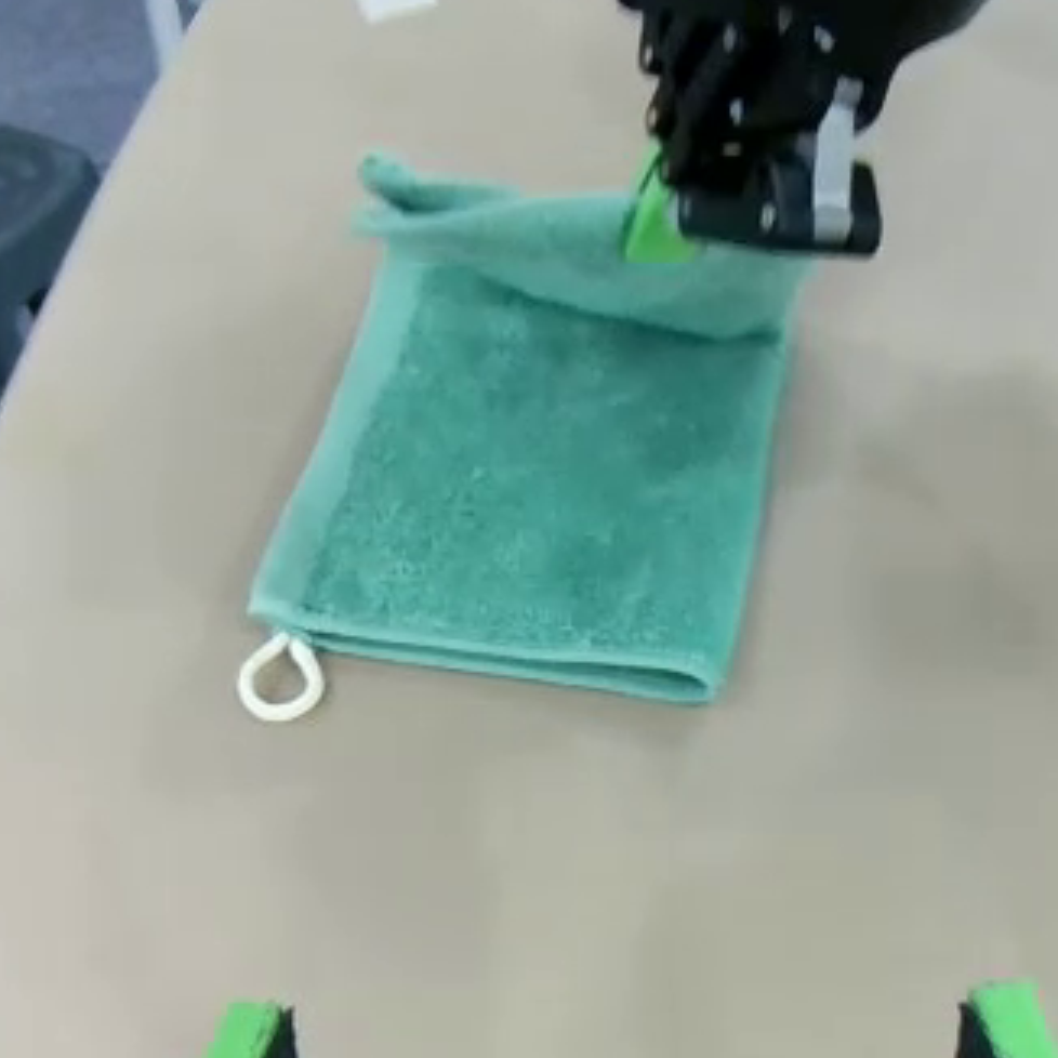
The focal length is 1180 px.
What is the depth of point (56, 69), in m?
1.998
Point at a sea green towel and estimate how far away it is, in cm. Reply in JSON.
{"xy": [533, 485], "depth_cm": 43.2}
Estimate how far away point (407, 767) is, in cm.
38.7
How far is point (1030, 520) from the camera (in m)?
0.449
